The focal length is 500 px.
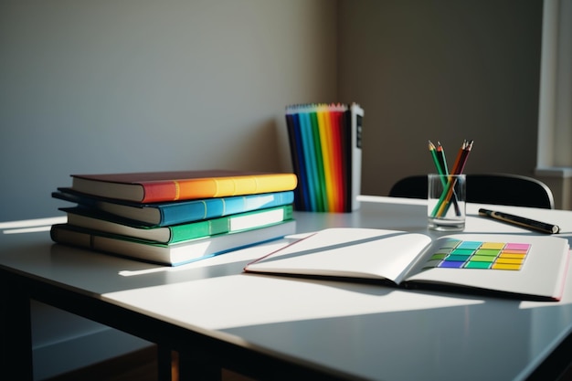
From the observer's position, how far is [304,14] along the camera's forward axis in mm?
2273

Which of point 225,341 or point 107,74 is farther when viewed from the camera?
point 107,74

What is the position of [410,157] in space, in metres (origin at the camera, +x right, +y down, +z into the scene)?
(0.57, -0.15, 2.29)

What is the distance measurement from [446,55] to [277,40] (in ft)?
2.39

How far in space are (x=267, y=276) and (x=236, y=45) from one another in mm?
1519

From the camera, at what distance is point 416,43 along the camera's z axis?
2.24 m

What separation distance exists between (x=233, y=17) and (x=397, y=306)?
1.67 metres

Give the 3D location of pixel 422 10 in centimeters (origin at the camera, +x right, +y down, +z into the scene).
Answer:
(60, -79, 222)

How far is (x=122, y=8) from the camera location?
5.12ft

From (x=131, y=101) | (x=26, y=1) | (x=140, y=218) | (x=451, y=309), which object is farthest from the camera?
(x=131, y=101)

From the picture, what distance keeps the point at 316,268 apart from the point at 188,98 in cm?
133

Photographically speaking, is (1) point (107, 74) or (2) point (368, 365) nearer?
(2) point (368, 365)

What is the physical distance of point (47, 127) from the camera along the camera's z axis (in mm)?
1396

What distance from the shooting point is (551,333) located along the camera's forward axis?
399 millimetres

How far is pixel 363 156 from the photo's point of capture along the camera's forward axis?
247 centimetres

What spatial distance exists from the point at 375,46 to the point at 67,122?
149 cm

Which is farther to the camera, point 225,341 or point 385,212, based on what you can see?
point 385,212

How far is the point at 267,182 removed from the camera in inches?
31.6

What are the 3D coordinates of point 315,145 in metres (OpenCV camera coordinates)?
(0.07, -0.10, 1.16)

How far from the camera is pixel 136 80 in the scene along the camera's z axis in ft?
5.28

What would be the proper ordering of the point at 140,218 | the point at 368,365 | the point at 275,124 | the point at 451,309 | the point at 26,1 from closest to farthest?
the point at 368,365 < the point at 451,309 < the point at 140,218 < the point at 26,1 < the point at 275,124

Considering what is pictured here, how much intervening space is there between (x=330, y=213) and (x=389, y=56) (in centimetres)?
142

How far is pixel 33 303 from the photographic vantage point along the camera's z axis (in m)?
1.37
